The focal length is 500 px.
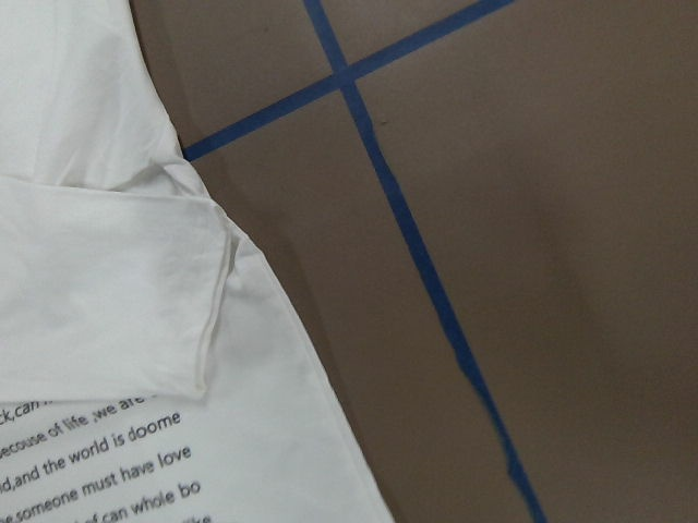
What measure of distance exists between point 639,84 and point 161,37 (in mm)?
299

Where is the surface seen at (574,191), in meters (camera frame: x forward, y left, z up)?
(0.287, -0.127, 0.039)

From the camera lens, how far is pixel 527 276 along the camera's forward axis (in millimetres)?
289

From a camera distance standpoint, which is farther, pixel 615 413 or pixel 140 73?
pixel 140 73

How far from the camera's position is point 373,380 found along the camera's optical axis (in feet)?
0.99

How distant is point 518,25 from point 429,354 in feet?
0.66

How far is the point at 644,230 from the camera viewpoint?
0.28 meters

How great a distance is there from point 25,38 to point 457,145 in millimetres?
310

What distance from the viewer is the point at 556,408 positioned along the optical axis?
0.928 feet

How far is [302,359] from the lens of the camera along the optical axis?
0.31 metres

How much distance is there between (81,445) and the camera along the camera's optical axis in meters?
0.33

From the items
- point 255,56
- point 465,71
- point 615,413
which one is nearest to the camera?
point 615,413

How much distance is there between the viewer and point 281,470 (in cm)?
30.8

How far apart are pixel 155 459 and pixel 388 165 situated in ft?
0.78

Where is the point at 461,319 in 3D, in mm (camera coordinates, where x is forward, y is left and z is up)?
(294, -65, -35)

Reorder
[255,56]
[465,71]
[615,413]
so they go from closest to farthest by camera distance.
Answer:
[615,413], [465,71], [255,56]

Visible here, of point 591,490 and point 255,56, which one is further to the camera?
point 255,56

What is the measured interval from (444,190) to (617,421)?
6.33 inches

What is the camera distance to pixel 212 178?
1.076ft

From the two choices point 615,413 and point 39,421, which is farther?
point 39,421

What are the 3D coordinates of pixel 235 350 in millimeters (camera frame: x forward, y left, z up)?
(314, 72, -56)

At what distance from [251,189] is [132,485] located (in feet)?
0.68

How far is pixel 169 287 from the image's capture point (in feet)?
1.06
